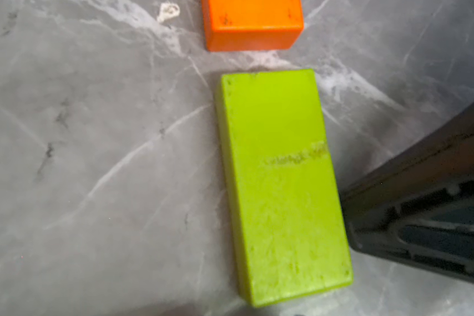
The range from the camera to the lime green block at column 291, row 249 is 9.8 cm.
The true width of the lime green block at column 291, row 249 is 3.0 cm.
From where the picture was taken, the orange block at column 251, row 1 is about 11.1 cm away.
